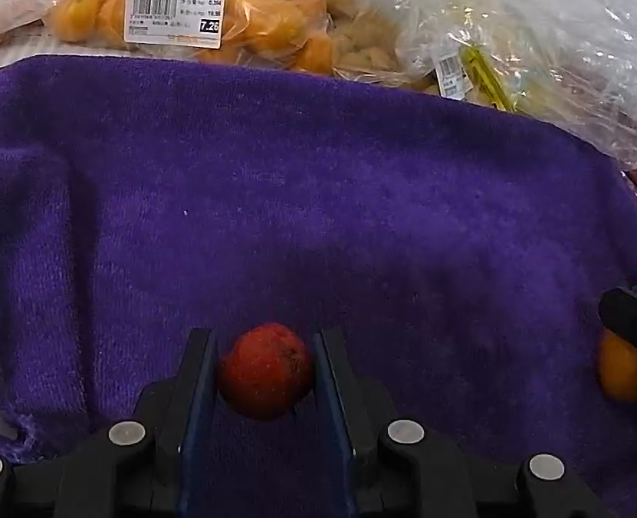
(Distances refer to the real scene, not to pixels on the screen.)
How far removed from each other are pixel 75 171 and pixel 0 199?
0.156ft

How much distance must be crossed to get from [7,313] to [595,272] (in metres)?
0.276

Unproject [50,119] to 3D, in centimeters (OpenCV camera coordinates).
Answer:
(-10.1, -5.2, 15.2)

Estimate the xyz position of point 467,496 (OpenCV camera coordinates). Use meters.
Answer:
(0.024, 0.037, 0.064)

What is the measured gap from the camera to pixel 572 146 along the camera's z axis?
263 mm

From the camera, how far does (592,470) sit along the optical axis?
0.530 feet

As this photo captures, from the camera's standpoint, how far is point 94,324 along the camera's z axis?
13.4 cm

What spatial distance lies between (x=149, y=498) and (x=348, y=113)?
183mm

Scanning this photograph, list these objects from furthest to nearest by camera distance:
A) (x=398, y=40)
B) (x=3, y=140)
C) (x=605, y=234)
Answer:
(x=605, y=234) → (x=398, y=40) → (x=3, y=140)

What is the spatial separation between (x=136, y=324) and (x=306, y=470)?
70 millimetres

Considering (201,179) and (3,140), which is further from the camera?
(201,179)

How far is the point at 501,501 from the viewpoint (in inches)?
2.72

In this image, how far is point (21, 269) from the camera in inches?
4.70

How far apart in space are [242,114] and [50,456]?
0.151 m

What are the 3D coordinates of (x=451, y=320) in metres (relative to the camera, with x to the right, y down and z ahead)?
(0.054, 0.025, 0.184)

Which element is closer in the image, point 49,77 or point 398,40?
point 49,77

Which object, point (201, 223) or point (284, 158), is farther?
point (284, 158)

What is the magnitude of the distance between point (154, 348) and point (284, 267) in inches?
2.25

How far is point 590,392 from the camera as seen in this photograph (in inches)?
7.27

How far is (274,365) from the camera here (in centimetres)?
10.7

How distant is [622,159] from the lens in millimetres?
266

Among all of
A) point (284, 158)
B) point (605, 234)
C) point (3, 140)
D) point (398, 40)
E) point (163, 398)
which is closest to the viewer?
point (163, 398)

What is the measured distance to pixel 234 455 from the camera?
128 mm
